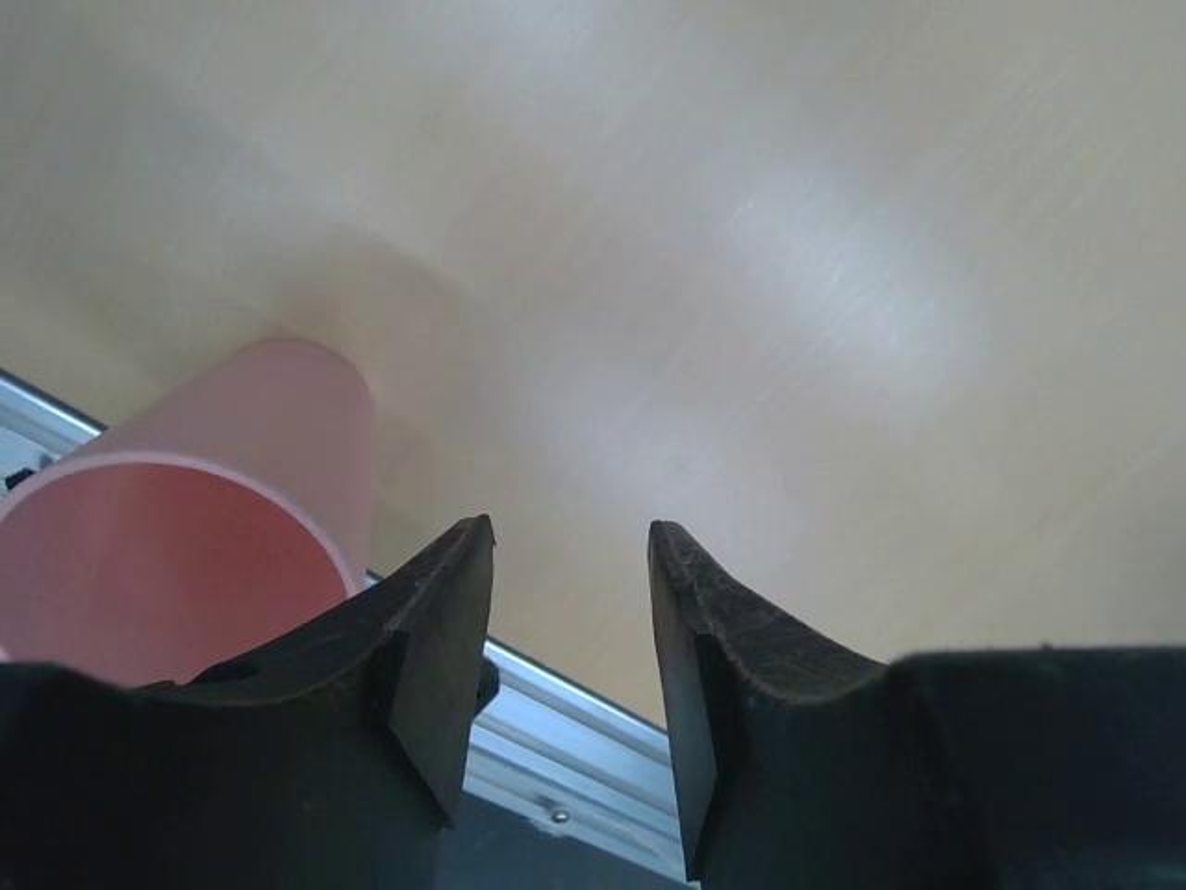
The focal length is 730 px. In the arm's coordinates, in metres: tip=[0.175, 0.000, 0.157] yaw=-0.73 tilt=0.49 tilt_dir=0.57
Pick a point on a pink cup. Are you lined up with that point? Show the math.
Pink cup: at (241, 481)
Spot straight below the gripper: (529, 343)
Offset right in the picture ≈ -0.070 m
Offset up in the picture ≈ 0.007 m (as if seen from straight overhead; perspective puts the point's pixel below the landing spot)
Picture right, in the arm's axes = (cos(yaw), sin(yaw)) = (cos(-0.73), sin(-0.73)) = (0.745, -0.667)
Picture up, in the arm's axes = (-sin(yaw), cos(yaw)) = (0.667, 0.745)
Move = offset right × picture right + offset up × picture up = -0.070 × (0.745, -0.667) + 0.007 × (0.667, 0.745) = (-0.047, 0.052) m
Goal = tip + move = (0.175, 0.000) + (-0.047, 0.052) = (0.128, 0.052) m
Distance to move = √((-0.047)² + 0.052²) = 0.070 m
Lined up (within 0.02 m)? 0.070 ≥ 0.02, so no
